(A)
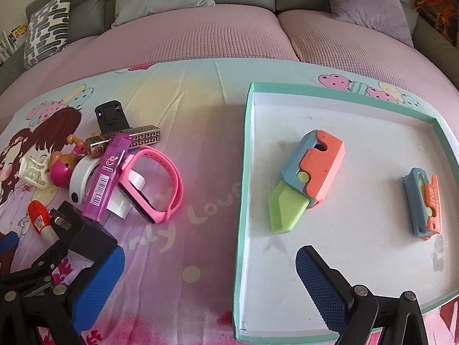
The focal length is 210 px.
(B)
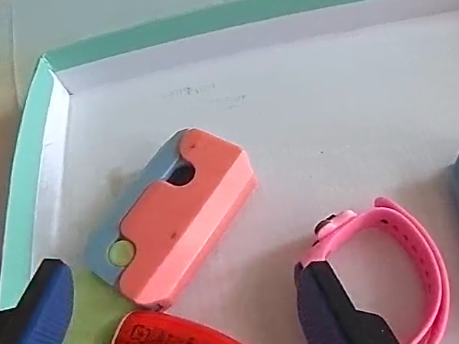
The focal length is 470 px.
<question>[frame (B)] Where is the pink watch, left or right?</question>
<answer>Right</answer>
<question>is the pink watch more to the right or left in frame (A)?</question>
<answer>Left</answer>
